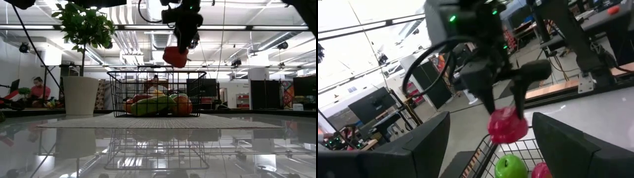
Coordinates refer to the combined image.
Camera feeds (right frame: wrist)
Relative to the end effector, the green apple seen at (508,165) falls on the right.
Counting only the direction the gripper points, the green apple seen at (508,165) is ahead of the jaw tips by 20.9 cm.
